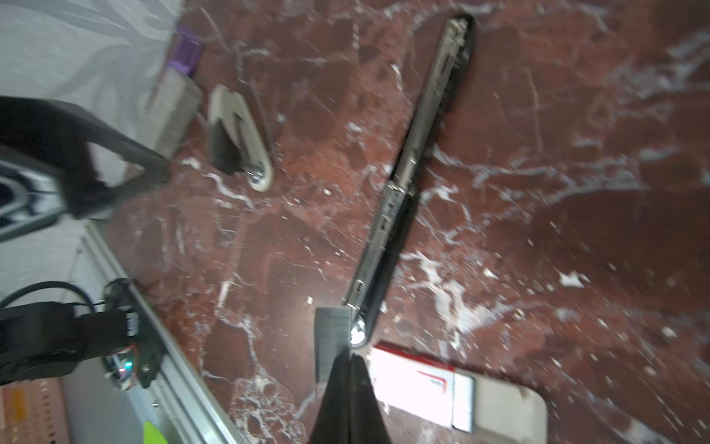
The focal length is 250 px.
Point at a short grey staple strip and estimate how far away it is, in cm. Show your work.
Pixel: (332, 337)
Edge pixels: (314, 346), (347, 347)
Span in pixels = √((347 - 314)² + (347 - 346)²) = 33 px
Actual span ≈ 1.2 cm
Distance = focal length · actual span / span in pixels = 250 · 1.2 / 33 = 9.1 cm
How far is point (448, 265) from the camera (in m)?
0.214
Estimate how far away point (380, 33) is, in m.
0.271
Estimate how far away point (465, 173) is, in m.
0.216
